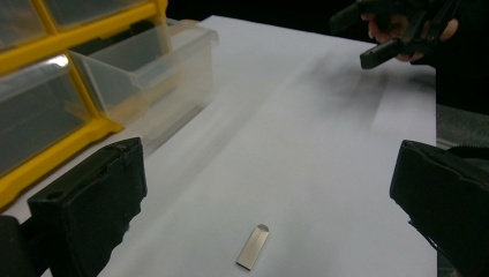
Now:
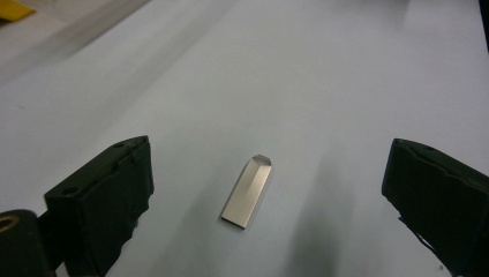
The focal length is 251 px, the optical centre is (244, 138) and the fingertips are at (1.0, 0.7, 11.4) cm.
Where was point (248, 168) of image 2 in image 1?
[254, 233]
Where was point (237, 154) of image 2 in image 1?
[248, 223]
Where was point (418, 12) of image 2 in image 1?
[385, 115]
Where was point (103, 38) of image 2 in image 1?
[168, 142]
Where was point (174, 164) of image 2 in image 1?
[209, 228]
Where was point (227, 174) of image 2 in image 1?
[241, 236]
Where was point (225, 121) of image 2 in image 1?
[242, 201]
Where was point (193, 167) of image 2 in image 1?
[220, 231]
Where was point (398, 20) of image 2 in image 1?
[370, 120]
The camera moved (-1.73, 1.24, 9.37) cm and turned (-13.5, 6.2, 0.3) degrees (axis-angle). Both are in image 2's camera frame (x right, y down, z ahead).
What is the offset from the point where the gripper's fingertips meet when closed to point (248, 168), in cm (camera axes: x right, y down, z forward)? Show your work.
Match in image 1: (254, 233)
Lens distortion: small
Corrected for the turn = (254, 233) rotated by (13.5, -6.2, -0.3) degrees = (227, 170)
Parallax in x = 227 − 248 = -21 px
Pixels from centre = 227 − 244 = -17 px
Depth = (focal length × move right − pixels from centre × move ahead) ÷ parallax = (251 × (-1.73) − (-17) × 9.37) ÷ (-21) = (-434.23 − (-159.29)) ÷ (-21) = -274.94 ÷ (-21) = 13.1 cm
Right of the camera = (x − centre x) × depth ÷ focal length = (248 − 244) × 13.1 ÷ 251 = 0.2 cm
Down from the camera = (y − centre y) × depth ÷ focal length = (168 − 138) × 13.1 ÷ 251 = 1.6 cm
Offset = (right, down, depth) − fingertips = (0.2, 1.6, 13.1) − (1.0, 0.7, 11.4) = (-0.8, 0.9, 1.7) cm
If I closed now, would that point be between the fingertips? maybe
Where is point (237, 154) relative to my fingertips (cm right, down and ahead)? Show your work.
Match in image 1: (248, 223)
Lens distortion: small
Corrected for the turn = (248, 223) rotated by (13.5, -6.2, -0.3) degrees = (221, 161)
Parallax in x = 221 − 237 = -16 px
Pixels from centre = 221 − 244 = -23 px
Depth = (focal length × move right − pixels from centre × move ahead) ÷ parallax = (251 × (-1.73) − (-23) × 9.37) ÷ (-16) = (-434.23 − (-215.51)) ÷ (-16) = -218.72 ÷ (-16) = 13.7 cm
Right of the camera = (x − centre x) × depth ÷ focal length = (237 − 244) × 13.7 ÷ 251 = -0.4 cm
Down from the camera = (y − centre y) × depth ÷ focal length = (154 − 138) × 13.7 ÷ 251 = 0.9 cm
Offset = (right, down, depth) − fingertips = (-0.4, 0.9, 13.7) − (1.0, 0.7, 11.4) = (-1.4, 0.2, 2.3) cm
If I closed now, would that point be between the fingertips? no
